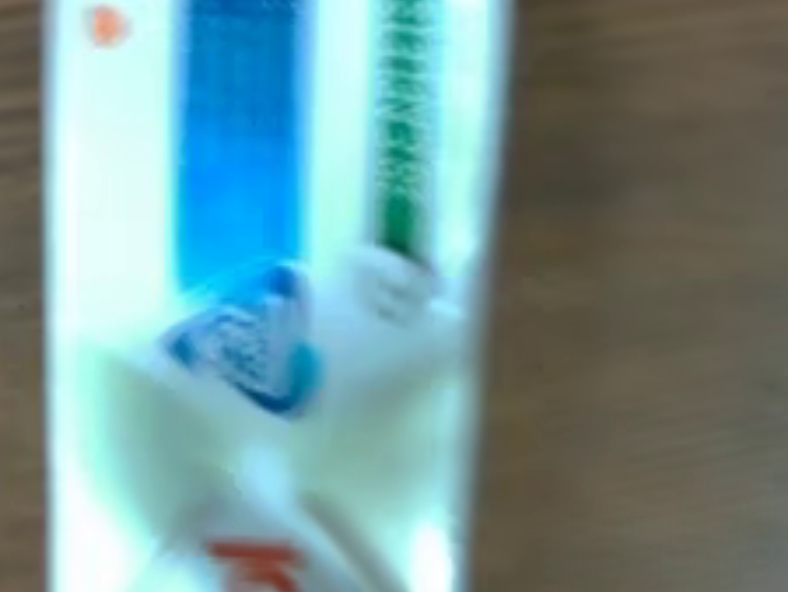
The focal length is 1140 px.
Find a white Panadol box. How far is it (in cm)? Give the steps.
Position in the image: (274, 99)
Opposite edges: (50, 416), (478, 416)
Apparent span = 478 − 50 = 428 px
Physical span ≈ 5.0 cm
Depth = focal length × physical span ÷ apparent span = 1140 × 5.0 ÷ 428 = 13.3 cm
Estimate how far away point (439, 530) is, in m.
0.133
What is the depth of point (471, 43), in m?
0.126
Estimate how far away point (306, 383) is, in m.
0.132
